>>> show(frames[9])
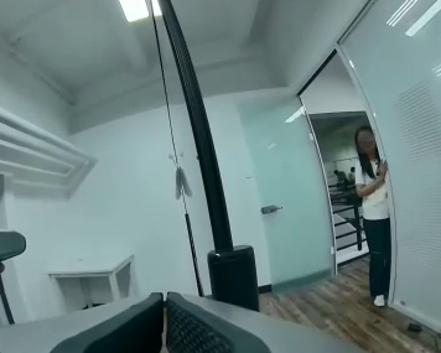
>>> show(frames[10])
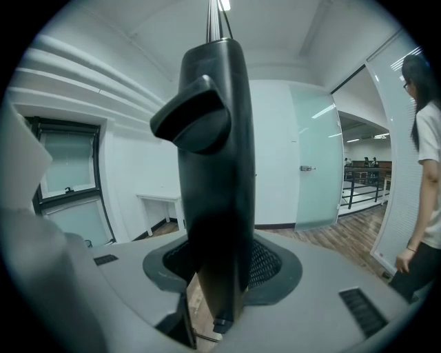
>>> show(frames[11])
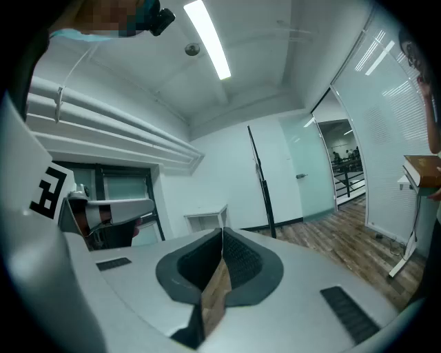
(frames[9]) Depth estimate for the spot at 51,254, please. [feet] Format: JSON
{"estimate_ft": 4.5}
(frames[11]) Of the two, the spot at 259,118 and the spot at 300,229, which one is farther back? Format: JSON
{"estimate": "spot at 259,118"}
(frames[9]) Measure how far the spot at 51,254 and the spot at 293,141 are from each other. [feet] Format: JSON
{"estimate_ft": 10.1}
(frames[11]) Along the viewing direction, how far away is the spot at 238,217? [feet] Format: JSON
{"estimate_ft": 7.4}
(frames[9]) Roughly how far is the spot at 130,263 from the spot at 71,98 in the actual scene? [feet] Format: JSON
{"estimate_ft": 8.4}
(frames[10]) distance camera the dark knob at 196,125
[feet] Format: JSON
{"estimate_ft": 0.2}
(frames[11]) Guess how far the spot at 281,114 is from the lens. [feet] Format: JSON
{"estimate_ft": 6.4}
